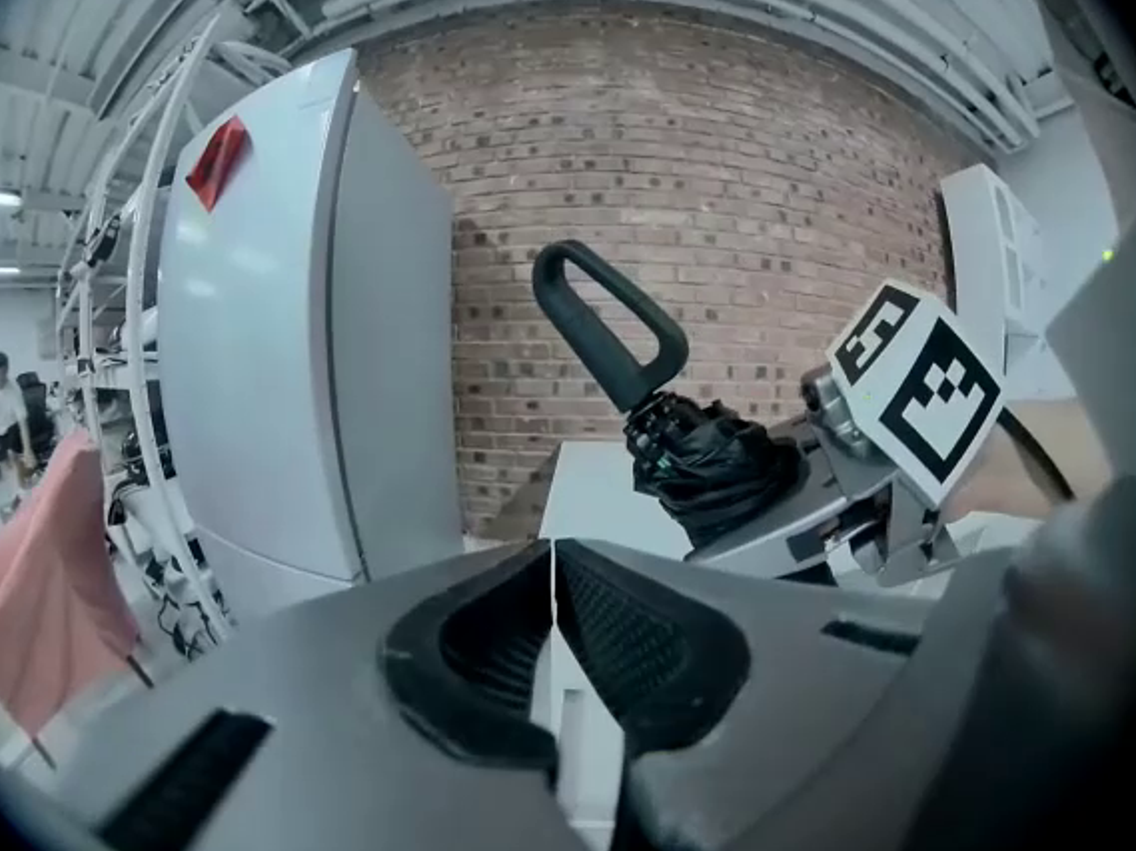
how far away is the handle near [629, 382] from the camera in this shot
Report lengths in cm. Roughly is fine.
Approximately 18 cm.
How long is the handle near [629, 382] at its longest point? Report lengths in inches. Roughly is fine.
Approximately 4 in.
